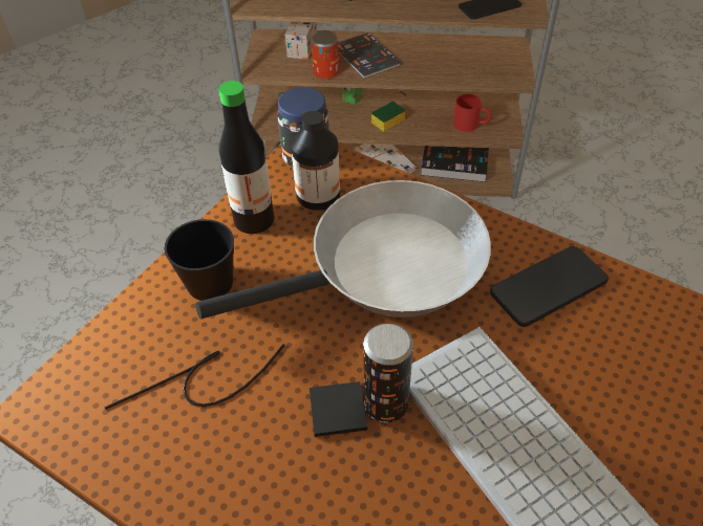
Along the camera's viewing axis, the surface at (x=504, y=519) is 76.4 cm out.
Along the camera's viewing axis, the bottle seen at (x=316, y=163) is 100.8 cm out.
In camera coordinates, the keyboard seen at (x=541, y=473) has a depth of 78.1 cm.
